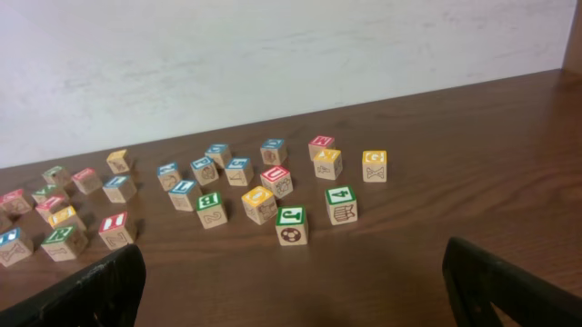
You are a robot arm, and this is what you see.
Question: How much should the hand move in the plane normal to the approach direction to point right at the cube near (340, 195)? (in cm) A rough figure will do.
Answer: right by 6, down by 10

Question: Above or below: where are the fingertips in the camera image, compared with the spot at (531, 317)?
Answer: above

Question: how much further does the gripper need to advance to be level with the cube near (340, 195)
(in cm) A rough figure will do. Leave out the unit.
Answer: 21

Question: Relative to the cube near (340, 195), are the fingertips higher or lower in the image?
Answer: lower

